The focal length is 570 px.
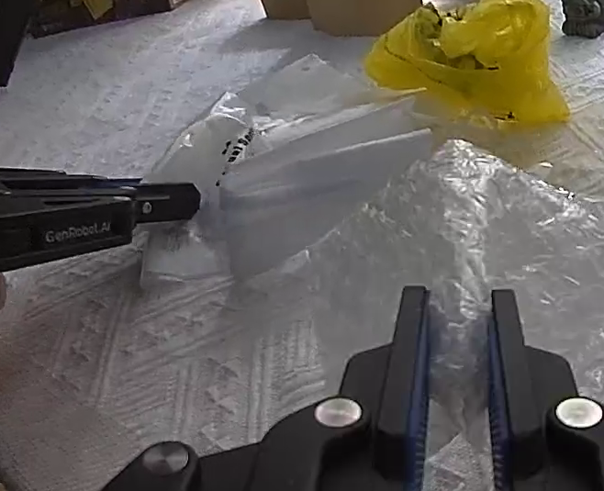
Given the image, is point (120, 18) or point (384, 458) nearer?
point (384, 458)

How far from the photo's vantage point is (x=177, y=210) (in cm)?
27.4

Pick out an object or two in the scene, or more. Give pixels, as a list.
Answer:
- bubble wrap [501, 212]

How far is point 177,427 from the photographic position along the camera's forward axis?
0.197 m

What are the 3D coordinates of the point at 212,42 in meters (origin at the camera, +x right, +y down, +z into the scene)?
(-0.106, -0.216, 0.590)

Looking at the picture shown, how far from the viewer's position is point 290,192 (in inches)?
9.23

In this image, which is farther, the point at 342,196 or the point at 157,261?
the point at 157,261

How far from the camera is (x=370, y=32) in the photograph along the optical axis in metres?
0.484

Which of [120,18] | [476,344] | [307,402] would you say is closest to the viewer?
[476,344]

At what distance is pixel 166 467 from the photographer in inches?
3.01

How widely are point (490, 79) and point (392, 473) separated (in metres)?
0.234

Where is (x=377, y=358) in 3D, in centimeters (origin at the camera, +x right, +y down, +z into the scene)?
(1.3, 2.0, 10.0)

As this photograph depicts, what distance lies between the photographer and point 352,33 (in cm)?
49.3

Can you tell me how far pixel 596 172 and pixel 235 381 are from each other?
18.5cm

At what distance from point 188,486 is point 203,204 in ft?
0.719

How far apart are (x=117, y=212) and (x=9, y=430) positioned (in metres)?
0.112

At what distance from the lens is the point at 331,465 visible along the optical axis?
0.078 meters

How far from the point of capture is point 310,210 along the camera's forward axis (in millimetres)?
237
